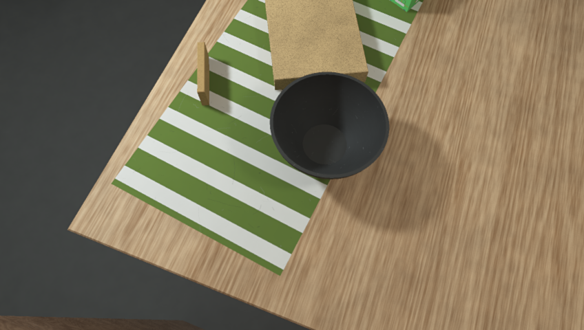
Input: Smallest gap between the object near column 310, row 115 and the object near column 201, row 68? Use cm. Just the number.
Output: 11
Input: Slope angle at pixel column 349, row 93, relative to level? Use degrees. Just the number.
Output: 63
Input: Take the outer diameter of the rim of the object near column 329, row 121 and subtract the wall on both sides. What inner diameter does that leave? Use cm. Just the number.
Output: 14
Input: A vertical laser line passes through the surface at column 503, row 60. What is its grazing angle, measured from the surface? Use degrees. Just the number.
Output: 90
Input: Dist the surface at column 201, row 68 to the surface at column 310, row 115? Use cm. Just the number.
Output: 17
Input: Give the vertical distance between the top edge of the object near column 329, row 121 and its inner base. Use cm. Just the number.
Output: 6
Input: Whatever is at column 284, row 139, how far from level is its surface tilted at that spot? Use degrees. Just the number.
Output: 58
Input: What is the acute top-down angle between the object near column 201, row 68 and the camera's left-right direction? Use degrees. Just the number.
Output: 85
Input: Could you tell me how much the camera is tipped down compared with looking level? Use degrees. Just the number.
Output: 68
